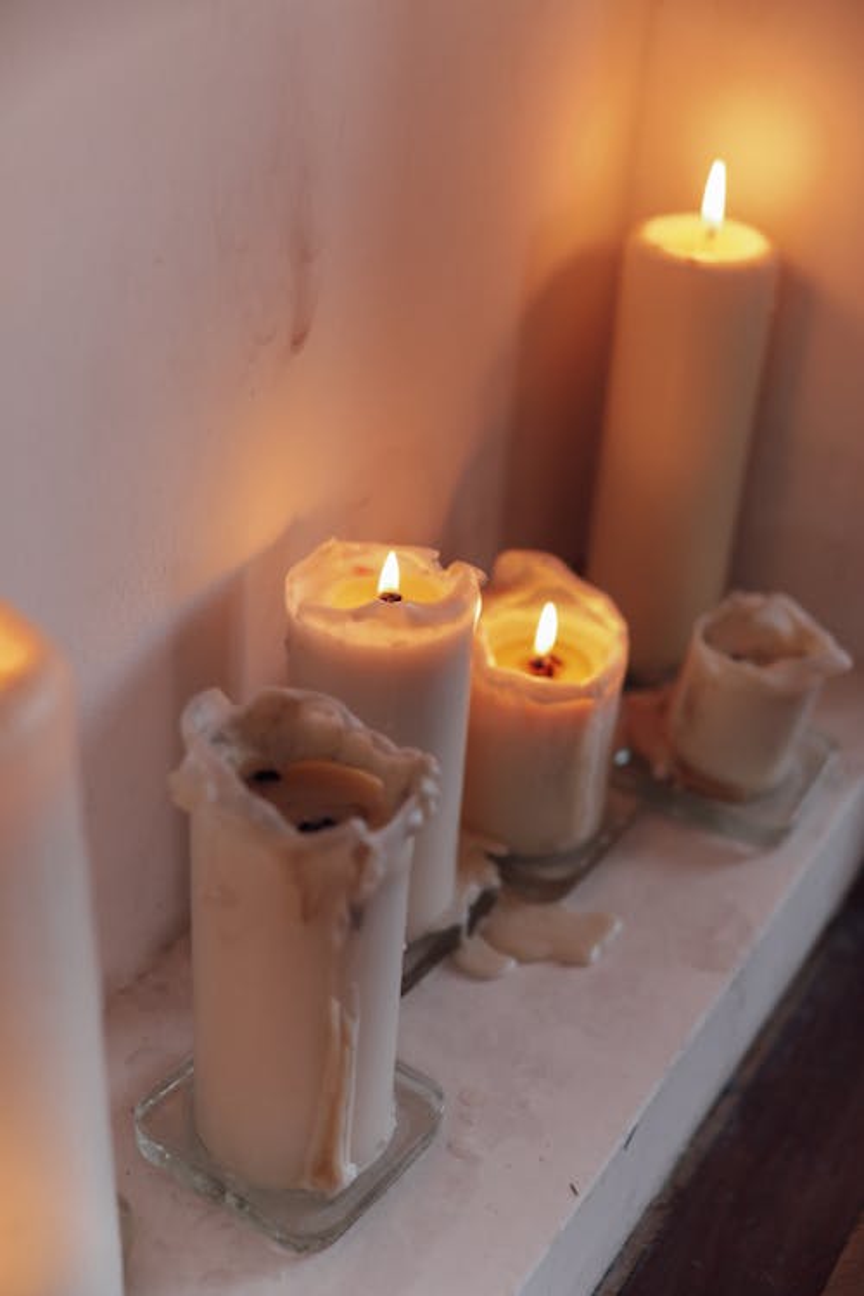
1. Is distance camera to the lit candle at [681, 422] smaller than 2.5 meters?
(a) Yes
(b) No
(a) Yes
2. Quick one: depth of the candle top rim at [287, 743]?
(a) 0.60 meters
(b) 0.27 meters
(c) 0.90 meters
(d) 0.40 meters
(c) 0.90 meters
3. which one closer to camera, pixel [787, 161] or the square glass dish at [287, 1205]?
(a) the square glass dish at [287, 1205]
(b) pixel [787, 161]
(a) the square glass dish at [287, 1205]
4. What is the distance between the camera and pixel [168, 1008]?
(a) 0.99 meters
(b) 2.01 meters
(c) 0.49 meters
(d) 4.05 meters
(a) 0.99 meters
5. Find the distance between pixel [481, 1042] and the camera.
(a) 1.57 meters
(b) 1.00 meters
(b) 1.00 meters
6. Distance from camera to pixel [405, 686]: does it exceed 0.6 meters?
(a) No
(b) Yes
(b) Yes
